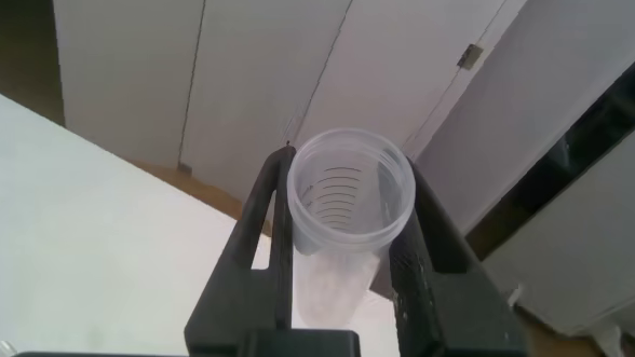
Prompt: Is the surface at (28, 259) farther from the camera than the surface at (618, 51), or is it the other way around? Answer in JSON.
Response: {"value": "surface at (618, 51)"}

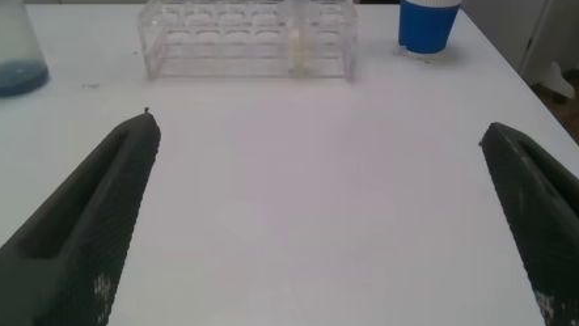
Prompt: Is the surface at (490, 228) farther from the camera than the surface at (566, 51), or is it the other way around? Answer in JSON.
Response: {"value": "surface at (566, 51)"}

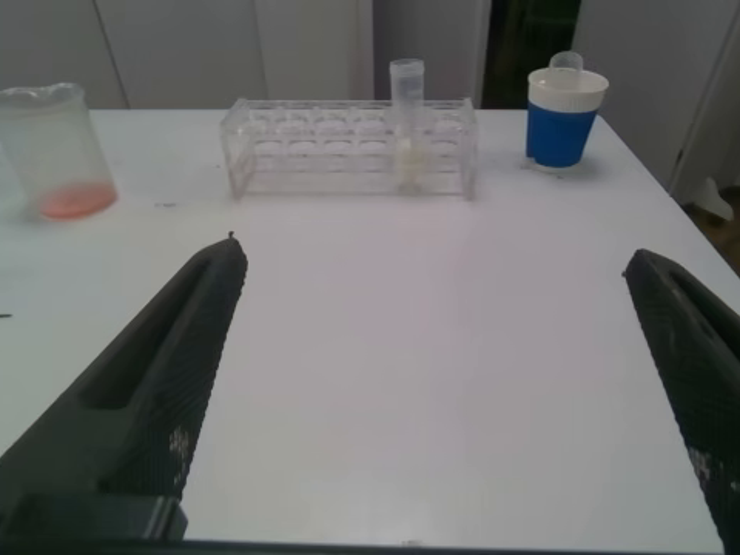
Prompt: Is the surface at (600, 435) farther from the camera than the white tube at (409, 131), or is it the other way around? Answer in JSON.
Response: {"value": "white tube at (409, 131)"}

